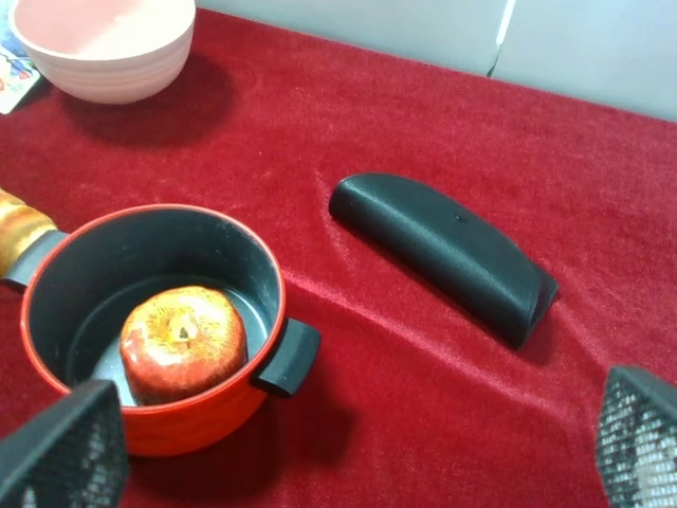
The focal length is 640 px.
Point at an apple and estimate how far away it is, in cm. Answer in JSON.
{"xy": [182, 341], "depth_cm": 34.8}
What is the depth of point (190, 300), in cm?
36.8
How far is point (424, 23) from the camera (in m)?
0.650
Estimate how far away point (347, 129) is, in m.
0.578
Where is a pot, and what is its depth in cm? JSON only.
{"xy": [202, 418], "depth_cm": 34.5}
